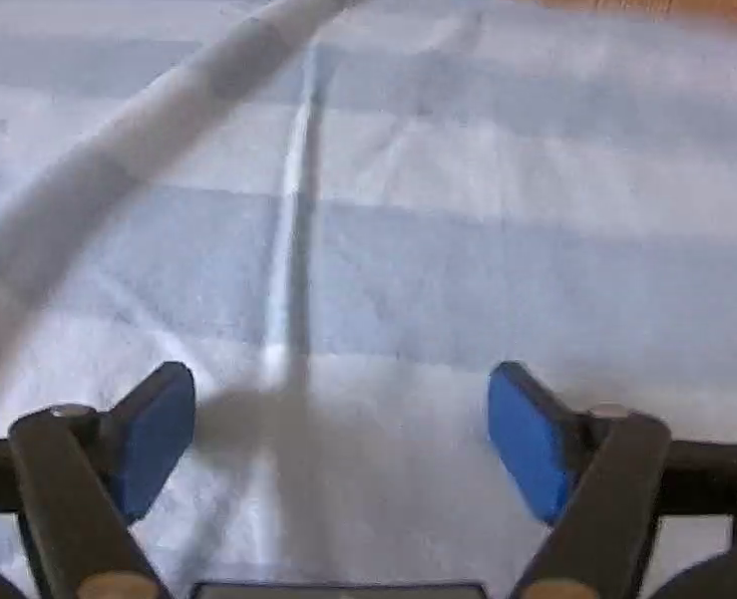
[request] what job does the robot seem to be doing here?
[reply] probably straightening or folding fabric
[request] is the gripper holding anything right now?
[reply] no, its jaws are open and there's nothing between them.
[request] Which is further into the scene, pixel (65, 384) or pixel (114, 121)? Reply in plain English.
[reply] Pixel (114, 121) is more distant.
[request] Which is nearest the camera out of pixel (604, 108) and pixel (573, 401)? Reply in plain English.
[reply] Pixel (573, 401) is in front.
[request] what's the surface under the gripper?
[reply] a wrinkled, striped cloth in pale blue and white
[request] How far into the scene is pixel (473, 196), counting from the camera? Reply in plain English.
[reply] 9.5 inches, roughly.
[request] The striped sheet seen at (155, 201) vs pixel (548, 568): how much deeper into the scene is the first? Reply in plain English.
[reply] Approximately 6.3 inches.
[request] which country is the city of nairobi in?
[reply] kenya
